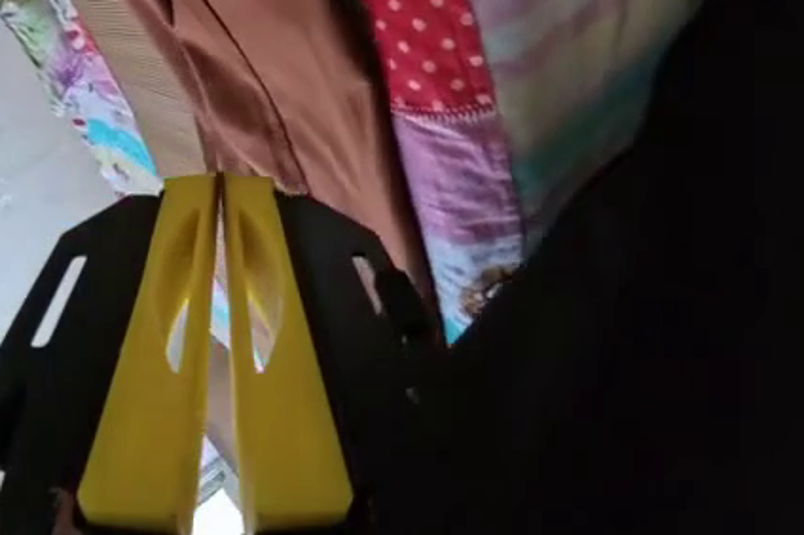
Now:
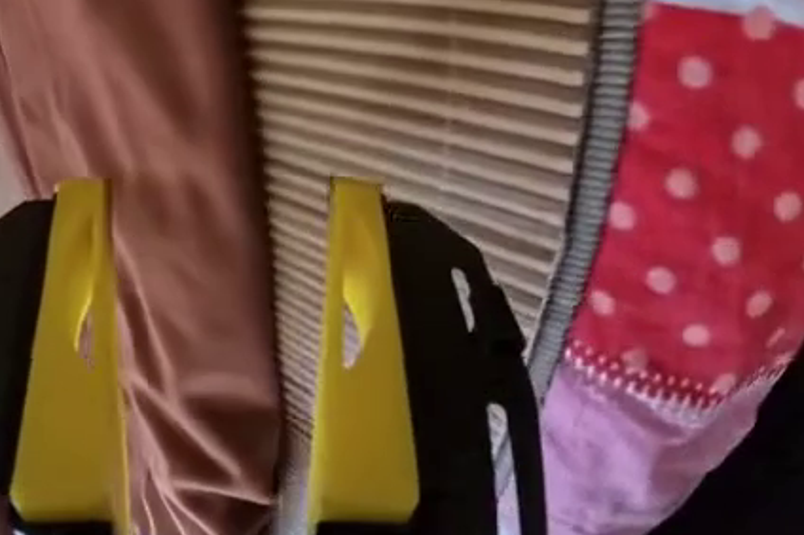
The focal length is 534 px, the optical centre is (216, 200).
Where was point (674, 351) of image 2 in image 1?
[415, 102]
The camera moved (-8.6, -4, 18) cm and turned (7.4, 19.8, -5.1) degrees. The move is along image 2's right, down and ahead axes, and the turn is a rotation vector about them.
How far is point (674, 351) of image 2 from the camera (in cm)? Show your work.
Same point in image 1: (415, 102)
Lens distortion: too large to triangulate
Depth by eye ≈ 8.4 cm
